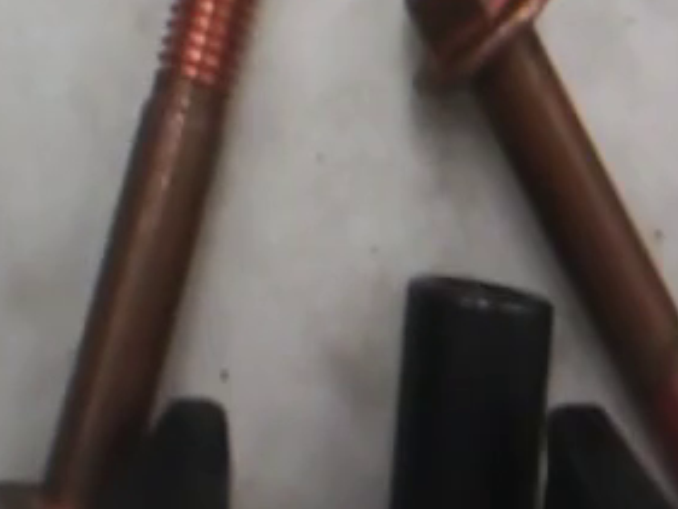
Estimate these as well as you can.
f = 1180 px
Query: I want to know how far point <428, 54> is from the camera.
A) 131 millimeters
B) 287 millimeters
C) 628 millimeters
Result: A) 131 millimeters
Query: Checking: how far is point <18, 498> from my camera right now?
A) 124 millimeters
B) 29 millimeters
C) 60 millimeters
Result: A) 124 millimeters
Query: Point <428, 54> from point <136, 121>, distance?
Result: 32 millimeters
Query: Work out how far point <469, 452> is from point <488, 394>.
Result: 6 millimeters
